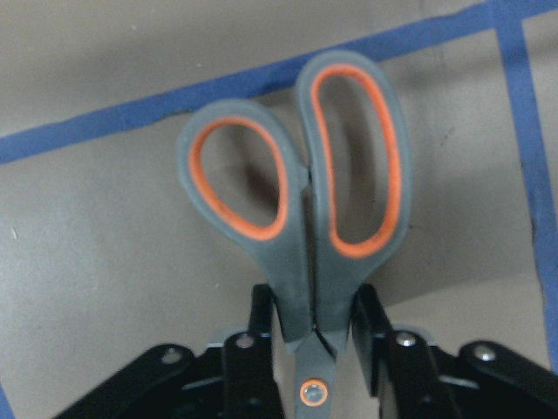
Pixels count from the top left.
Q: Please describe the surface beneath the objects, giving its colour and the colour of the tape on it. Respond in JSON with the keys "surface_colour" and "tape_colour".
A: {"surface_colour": "grey", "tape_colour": "blue"}
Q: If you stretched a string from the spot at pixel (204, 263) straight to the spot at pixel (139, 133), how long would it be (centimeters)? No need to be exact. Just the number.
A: 6
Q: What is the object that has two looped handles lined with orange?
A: A pair of scissors
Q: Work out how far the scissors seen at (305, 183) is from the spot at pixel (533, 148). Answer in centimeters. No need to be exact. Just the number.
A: 9
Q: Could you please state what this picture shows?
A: The picture shows a pair of grey and orange scissors positioned between the black jaws of a gripper, above a grey surface marked with blue tape.
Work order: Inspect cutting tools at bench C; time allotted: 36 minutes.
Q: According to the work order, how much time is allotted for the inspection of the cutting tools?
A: The time allotted for the inspection is 36 minutes.
